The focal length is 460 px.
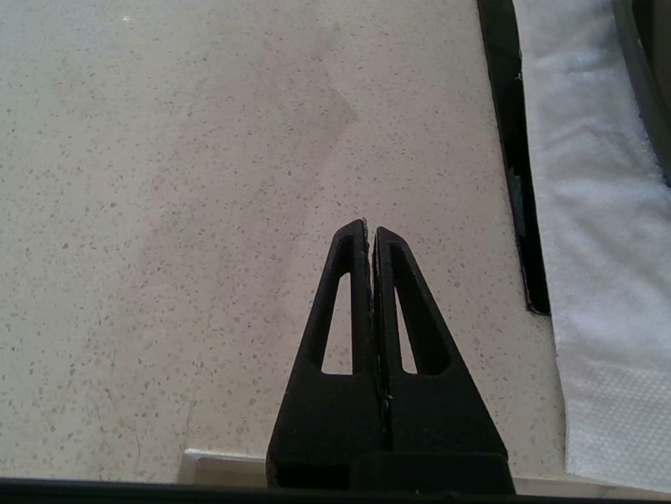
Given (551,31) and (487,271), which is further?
(551,31)

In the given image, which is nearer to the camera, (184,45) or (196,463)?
(196,463)

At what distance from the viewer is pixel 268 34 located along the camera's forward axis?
45.3 cm

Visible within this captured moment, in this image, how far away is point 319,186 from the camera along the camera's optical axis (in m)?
0.358

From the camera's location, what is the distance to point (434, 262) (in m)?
0.328

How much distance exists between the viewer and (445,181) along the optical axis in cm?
36.7

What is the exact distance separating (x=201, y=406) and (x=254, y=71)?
11.93 inches

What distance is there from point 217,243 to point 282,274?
2.13 inches

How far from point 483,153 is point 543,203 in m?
0.066

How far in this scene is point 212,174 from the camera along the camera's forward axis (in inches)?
14.07

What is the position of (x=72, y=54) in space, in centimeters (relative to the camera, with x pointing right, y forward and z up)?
(-25.0, 42.2, 18.7)

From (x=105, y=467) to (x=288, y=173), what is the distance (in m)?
0.236

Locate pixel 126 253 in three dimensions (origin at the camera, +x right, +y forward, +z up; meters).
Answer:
(-0.149, 0.319, -0.001)

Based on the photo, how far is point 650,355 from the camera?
293 mm

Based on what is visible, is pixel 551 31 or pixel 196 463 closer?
pixel 196 463

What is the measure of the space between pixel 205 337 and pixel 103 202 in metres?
0.139

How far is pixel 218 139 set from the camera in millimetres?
377

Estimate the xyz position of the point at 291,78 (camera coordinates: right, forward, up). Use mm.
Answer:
(-41, 422, 161)

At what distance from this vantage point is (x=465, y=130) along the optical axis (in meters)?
0.399

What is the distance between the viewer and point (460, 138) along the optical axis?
39.2cm

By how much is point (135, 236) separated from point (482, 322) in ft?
0.824
